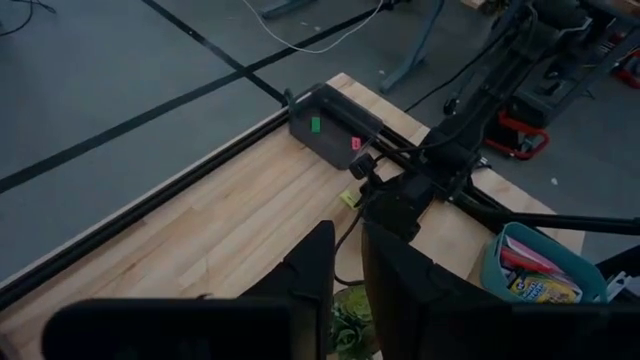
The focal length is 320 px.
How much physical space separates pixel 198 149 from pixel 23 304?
1312mm

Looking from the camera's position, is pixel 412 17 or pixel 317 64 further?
pixel 412 17

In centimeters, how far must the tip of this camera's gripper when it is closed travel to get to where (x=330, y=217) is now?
55.7

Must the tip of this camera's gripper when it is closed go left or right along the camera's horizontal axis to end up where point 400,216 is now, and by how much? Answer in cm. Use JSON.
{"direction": "right", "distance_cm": 10.6}

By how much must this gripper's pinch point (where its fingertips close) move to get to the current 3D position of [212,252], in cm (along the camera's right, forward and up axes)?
(-20.3, 46.0, -10.3)

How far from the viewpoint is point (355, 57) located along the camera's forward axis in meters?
2.645

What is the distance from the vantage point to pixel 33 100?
167.2 cm

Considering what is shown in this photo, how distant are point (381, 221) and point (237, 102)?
5.663ft

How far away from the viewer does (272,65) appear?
2.334 meters

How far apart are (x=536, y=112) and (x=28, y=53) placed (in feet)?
10.229

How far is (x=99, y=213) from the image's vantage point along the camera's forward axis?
1.377 m

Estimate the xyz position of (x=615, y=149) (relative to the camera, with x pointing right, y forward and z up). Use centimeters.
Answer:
(238.3, 260.2, 27.2)

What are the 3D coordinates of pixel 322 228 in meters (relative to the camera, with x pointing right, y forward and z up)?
(0.000, 0.099, -0.014)

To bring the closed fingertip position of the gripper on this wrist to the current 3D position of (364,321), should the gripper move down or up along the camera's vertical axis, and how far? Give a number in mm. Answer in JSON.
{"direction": "down", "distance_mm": 181}

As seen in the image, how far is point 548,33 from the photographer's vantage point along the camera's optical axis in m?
0.454

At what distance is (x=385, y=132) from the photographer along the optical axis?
0.833 meters

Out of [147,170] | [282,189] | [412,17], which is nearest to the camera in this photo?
[282,189]

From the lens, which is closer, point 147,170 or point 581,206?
point 147,170

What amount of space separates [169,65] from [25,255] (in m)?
1.342

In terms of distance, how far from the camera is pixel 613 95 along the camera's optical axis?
318.6 cm

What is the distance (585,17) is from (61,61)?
2425 mm

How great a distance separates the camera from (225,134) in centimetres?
182.0

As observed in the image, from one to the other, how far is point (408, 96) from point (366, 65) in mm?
438

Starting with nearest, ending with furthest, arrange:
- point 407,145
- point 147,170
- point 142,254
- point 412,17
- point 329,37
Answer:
point 142,254 → point 407,145 → point 147,170 → point 329,37 → point 412,17

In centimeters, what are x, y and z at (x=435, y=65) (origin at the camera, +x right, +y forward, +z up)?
(99.8, 283.7, 103.4)

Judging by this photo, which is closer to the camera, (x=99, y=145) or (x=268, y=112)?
(x=99, y=145)

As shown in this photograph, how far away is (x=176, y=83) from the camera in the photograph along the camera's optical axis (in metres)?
1.987
